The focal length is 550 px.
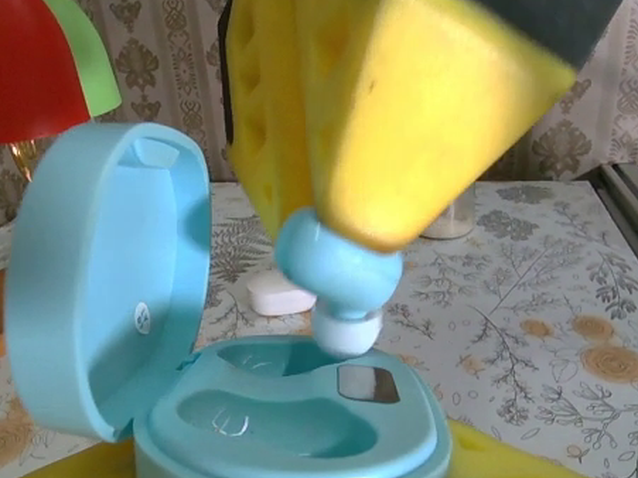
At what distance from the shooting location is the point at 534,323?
1.354ft

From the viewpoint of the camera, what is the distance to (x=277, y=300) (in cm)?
43.6

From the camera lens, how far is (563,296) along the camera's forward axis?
1.448 feet

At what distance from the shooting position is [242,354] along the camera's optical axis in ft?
0.30

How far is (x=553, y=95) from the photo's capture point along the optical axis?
79 millimetres

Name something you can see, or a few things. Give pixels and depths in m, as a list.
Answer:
- light-blue earbud (340,272): 0.083 m

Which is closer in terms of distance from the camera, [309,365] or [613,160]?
[309,365]

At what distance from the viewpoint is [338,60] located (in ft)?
0.27

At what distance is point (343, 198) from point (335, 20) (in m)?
0.03

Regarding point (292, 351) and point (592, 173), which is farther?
point (592, 173)

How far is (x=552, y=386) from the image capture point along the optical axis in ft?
1.15

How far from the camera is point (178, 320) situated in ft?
0.31

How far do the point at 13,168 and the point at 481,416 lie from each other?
0.67 m

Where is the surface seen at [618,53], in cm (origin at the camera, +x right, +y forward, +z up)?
(33.9, 64.5, 21.1)

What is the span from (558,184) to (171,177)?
2.100 feet

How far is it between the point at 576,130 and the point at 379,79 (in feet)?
2.29

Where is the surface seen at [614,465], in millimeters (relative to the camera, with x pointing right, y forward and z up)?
(154, 292, -119)

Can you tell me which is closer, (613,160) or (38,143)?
(38,143)
